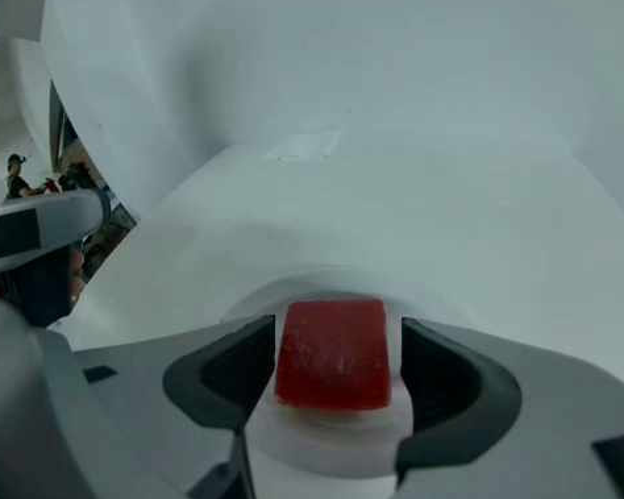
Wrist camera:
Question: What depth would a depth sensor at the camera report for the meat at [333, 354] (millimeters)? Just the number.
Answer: 87

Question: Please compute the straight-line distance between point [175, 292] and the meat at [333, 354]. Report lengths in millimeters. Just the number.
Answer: 199

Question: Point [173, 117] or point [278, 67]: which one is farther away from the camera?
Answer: point [173, 117]

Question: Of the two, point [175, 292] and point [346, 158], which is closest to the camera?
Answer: point [175, 292]

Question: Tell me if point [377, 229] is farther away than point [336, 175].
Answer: Nope.

